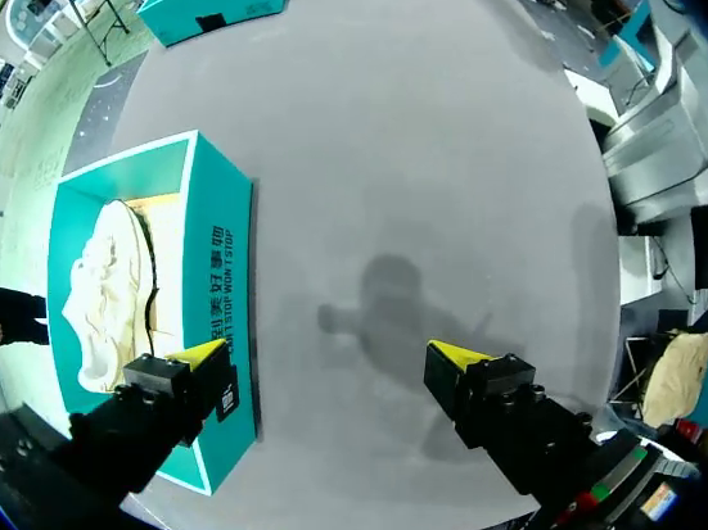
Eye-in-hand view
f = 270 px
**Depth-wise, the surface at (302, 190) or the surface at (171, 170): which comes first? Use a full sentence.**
Weighing the surface at (302, 190) against the surface at (171, 170) for camera distance, the nearer is the surface at (171, 170).

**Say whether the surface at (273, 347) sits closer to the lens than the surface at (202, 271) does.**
nope

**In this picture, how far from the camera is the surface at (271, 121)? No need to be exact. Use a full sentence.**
Judging by eye, the surface at (271, 121) is 13in from the camera.

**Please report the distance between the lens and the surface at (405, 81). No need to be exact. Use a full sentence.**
The depth of the surface at (405, 81) is 13in.

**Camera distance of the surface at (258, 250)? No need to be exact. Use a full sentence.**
The depth of the surface at (258, 250) is 13in.

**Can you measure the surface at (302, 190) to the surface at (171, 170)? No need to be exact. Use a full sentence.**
The segment joining the surface at (302, 190) and the surface at (171, 170) has a length of 7in.

